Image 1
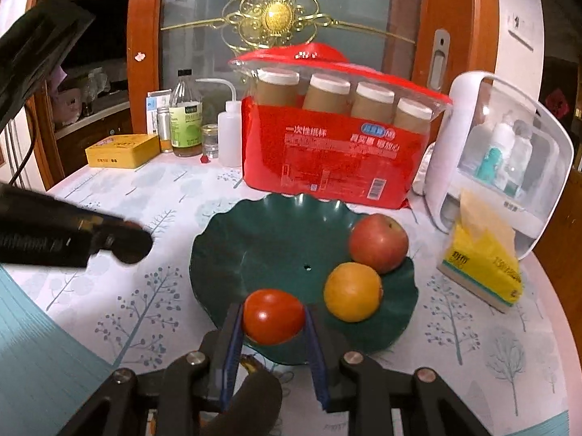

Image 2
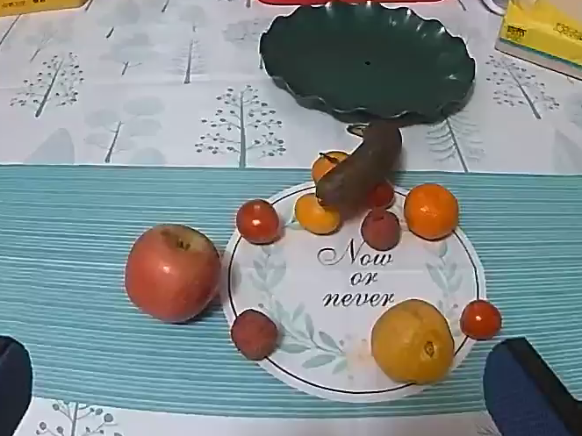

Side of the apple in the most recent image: left.
